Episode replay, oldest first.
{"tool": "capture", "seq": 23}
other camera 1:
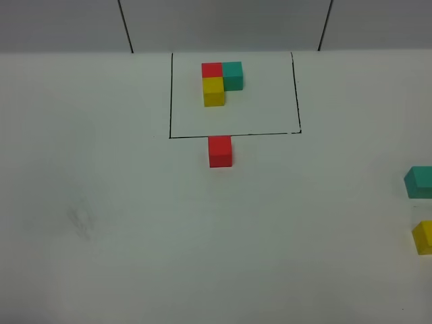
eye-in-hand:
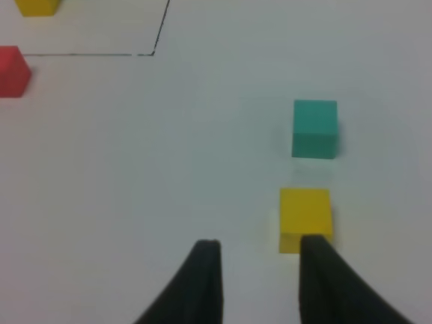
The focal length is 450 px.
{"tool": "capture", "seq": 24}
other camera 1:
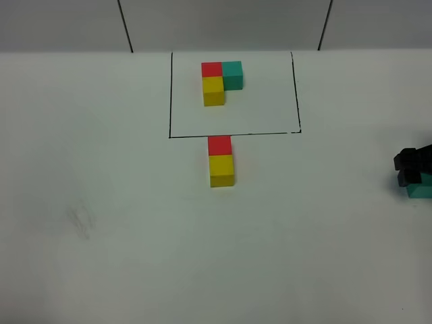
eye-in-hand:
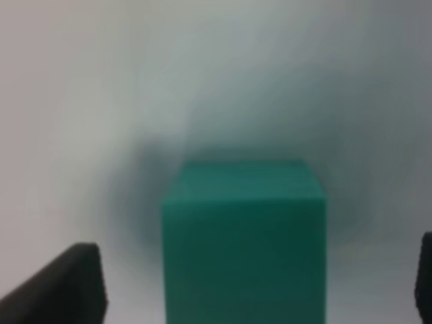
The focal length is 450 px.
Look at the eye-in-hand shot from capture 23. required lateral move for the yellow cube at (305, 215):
Right.
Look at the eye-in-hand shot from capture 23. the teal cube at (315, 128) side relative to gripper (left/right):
Right.
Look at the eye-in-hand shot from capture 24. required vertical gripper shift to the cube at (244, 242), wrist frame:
1.1 centimeters up.
